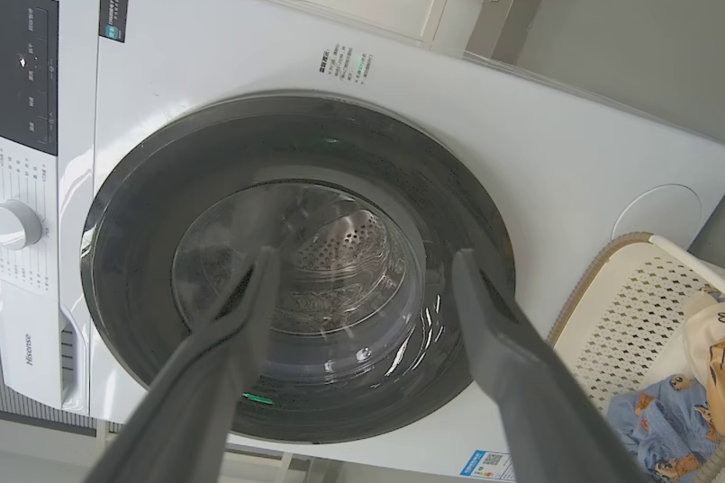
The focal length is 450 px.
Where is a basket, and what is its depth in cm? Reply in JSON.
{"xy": [615, 336], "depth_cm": 52.8}
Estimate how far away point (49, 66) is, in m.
0.408
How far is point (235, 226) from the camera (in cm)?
50.9
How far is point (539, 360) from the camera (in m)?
0.079
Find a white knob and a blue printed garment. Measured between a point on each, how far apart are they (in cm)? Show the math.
White knob: at (14, 224), depth ≈ 46.4 cm
Blue printed garment: at (659, 417), depth ≈ 45.0 cm
Offset in the image plane ≈ 70.3 cm
Depth offset = 46.4 - 45.0 = 1.4 cm
Total distance = √(offset in the image plane² + depth offset²) = √(70.3² + 1.4²) = 70.3 cm
